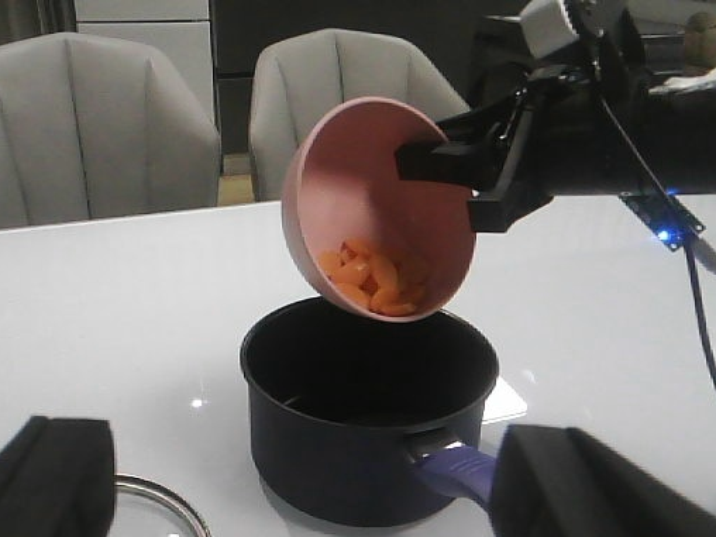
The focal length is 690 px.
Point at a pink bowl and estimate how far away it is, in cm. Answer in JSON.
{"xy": [344, 190], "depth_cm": 45.4}
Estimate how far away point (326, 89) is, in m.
1.40
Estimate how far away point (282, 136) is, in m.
1.32
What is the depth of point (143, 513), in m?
0.45
